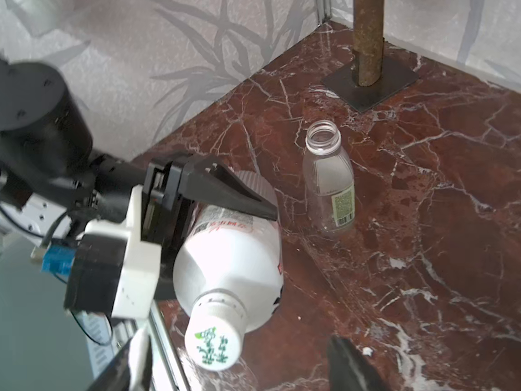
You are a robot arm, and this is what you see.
The Euclidean distance from the gripper fingertips to the white bottle at 229,259 is 92 mm.
